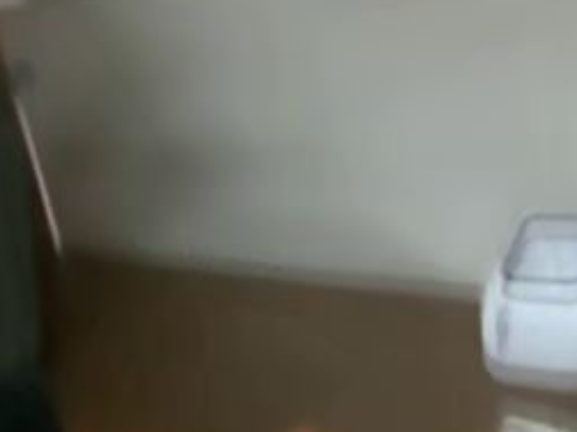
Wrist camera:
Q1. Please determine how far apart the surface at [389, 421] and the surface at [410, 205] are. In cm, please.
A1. About 26.9 cm

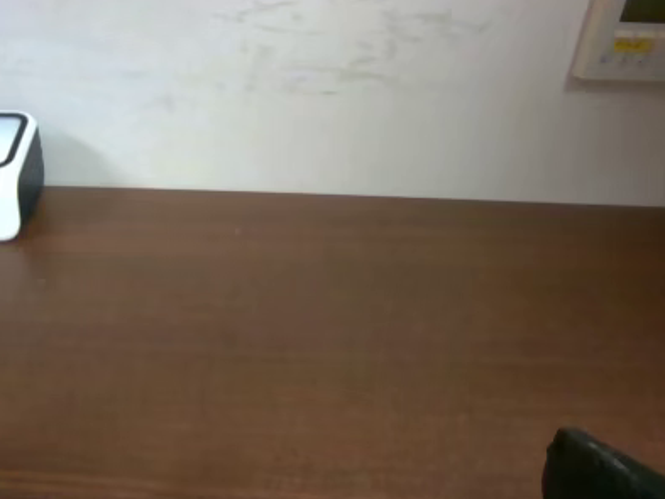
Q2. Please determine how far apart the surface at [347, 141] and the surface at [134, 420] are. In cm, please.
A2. About 40.2 cm

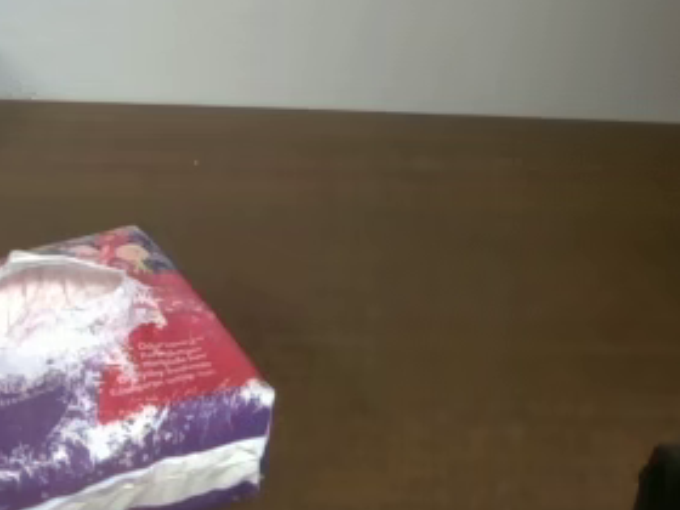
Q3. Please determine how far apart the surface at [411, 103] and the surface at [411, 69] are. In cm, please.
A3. About 2.9 cm

